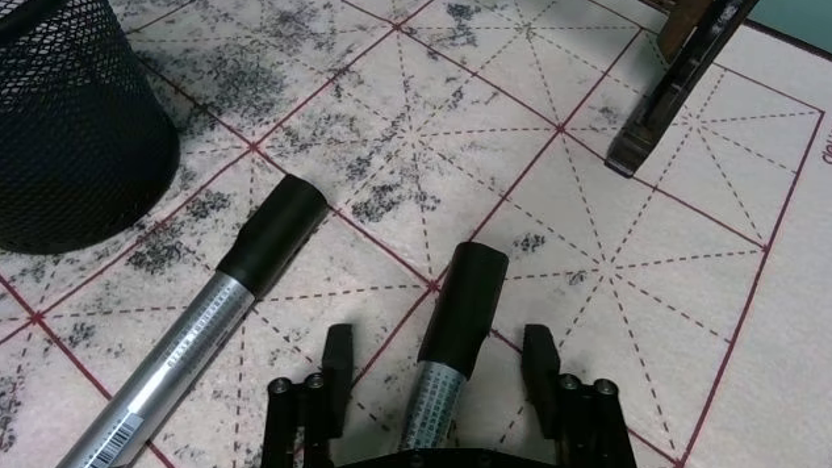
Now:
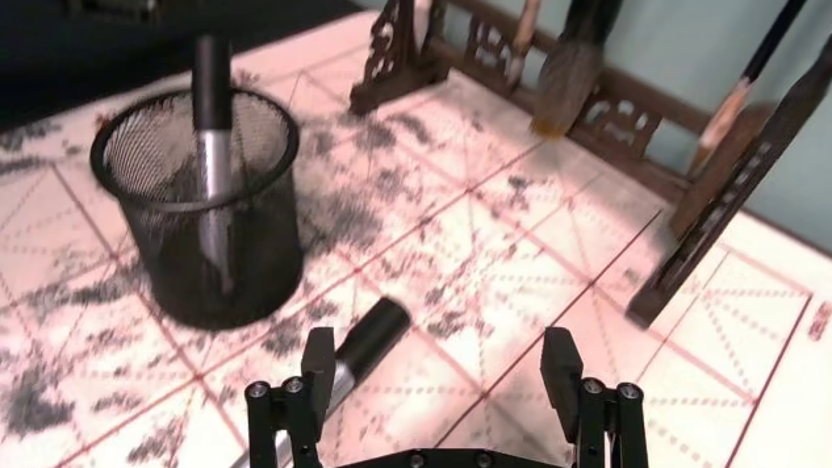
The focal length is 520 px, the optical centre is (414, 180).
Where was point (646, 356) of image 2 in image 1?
[633, 210]
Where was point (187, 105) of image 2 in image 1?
out of view
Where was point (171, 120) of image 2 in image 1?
out of view
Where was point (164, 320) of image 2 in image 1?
out of view
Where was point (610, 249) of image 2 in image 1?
[582, 82]
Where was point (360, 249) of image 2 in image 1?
[255, 118]
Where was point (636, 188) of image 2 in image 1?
[612, 0]
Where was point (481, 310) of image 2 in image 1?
[422, 179]
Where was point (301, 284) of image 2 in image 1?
[177, 175]
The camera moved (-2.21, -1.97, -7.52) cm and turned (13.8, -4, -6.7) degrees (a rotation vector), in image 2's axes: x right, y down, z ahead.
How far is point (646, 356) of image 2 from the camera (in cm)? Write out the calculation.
Match in image 1: (633, 210)
Lens distortion: small
Without the rotation = (633, 210) rotated by (-13.8, 4, 6.7) degrees = (677, 374)
Parallax in x = 677 − 646 = 31 px
Pixels from centre = 677 − 414 = 263 px
Depth = (focal length × move right − pixels from centre × move ahead) / parallax = (520 × (-2.21) − 263 × (-7.52)) / 31 = (-1149.2 − (-1977.76)) / 31 = 828.56 / 31 = 26.7 cm
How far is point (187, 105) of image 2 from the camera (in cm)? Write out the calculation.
Match in image 1: out of view, so can't triangulate
Depth ≈ 27.1 cm
